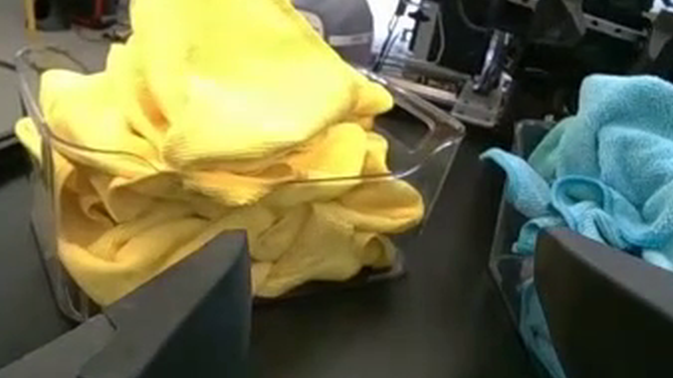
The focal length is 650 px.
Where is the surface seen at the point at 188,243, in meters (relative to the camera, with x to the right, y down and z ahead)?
(-0.076, 0.028, 0.332)

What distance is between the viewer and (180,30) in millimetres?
323

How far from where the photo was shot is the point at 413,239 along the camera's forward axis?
490 millimetres

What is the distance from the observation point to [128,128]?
32.7 cm

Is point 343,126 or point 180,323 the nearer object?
point 180,323

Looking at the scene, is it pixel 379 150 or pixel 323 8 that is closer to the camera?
pixel 379 150

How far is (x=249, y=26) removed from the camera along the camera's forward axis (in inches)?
12.91

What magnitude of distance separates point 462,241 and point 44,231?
0.981 ft

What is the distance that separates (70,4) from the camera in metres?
3.893

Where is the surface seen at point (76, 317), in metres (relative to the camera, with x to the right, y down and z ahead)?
(-0.135, 0.066, 0.336)

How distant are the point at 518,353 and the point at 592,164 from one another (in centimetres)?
12.4

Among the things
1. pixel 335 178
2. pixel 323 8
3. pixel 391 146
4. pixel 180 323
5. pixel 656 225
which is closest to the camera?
pixel 180 323

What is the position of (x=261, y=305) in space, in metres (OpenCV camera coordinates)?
(-0.044, 0.068, 0.384)

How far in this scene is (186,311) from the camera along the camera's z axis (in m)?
0.075

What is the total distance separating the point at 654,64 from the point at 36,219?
0.469 metres

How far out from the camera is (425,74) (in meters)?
0.933

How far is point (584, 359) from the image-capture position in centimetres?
9.0

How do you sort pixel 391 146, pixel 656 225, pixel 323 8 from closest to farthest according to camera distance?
pixel 656 225
pixel 391 146
pixel 323 8

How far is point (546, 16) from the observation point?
52.0cm

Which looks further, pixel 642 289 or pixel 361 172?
pixel 361 172

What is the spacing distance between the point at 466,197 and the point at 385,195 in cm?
18.9

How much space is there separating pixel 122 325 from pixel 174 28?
0.906ft

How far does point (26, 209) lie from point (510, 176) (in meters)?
0.309
